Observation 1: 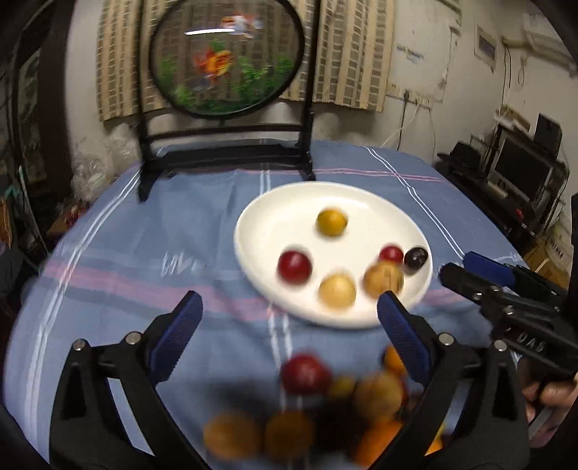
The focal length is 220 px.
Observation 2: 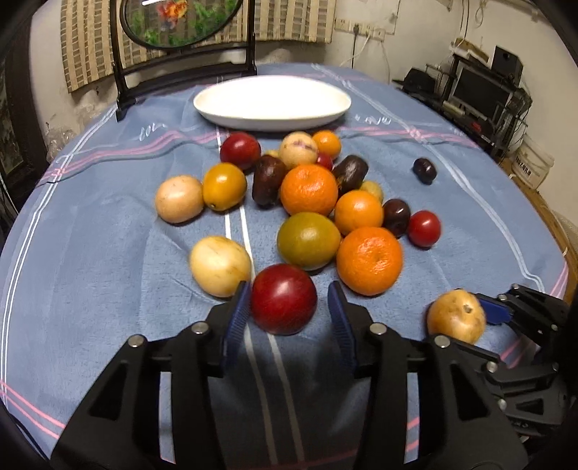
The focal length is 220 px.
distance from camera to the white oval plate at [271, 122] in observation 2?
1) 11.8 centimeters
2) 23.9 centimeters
2)
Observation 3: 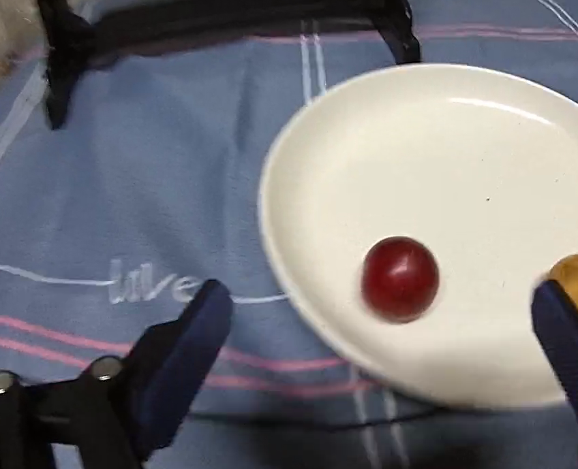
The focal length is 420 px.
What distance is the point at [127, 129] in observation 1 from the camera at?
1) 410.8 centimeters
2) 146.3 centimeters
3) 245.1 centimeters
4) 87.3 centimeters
4)
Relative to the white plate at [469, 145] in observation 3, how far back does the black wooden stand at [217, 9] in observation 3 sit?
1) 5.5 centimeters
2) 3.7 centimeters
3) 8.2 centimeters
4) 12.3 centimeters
3)
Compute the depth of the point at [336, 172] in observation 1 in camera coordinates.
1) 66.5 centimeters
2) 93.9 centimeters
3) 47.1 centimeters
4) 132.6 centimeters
3)
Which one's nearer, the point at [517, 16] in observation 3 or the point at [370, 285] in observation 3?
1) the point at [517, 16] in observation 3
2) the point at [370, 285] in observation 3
2)
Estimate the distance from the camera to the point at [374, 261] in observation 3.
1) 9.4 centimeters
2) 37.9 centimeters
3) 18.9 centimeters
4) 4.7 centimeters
3)
